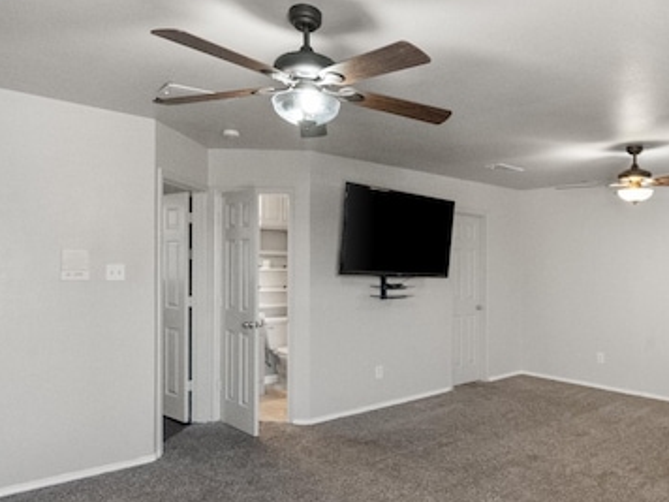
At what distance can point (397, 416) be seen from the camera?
5.00 meters

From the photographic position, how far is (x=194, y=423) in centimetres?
500

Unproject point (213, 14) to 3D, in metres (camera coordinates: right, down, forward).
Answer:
(-0.47, -0.95, 2.35)

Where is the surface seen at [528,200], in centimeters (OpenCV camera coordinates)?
(252, -65, 671)

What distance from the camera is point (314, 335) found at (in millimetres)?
4906

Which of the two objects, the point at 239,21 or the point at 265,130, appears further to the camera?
the point at 265,130

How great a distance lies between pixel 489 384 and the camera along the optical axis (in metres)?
6.19

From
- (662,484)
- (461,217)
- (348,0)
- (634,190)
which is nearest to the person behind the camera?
(348,0)

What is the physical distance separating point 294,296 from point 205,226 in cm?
99

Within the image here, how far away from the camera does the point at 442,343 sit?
231 inches

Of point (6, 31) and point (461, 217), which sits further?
point (461, 217)

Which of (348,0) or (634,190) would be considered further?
(634,190)

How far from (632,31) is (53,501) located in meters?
3.99

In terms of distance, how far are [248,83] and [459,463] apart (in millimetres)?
2849

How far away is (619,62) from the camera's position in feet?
8.38

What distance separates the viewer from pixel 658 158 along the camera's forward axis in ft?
15.0

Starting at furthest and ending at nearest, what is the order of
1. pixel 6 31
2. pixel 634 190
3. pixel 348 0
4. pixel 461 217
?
pixel 461 217 > pixel 634 190 > pixel 6 31 > pixel 348 0

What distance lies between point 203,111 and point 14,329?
5.85 ft

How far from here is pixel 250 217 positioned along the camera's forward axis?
4.79m

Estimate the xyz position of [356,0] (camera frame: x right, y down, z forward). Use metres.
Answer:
(0.10, -0.95, 2.13)

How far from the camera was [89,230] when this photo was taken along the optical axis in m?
3.86

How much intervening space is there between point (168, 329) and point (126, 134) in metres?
1.97

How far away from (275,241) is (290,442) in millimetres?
3069
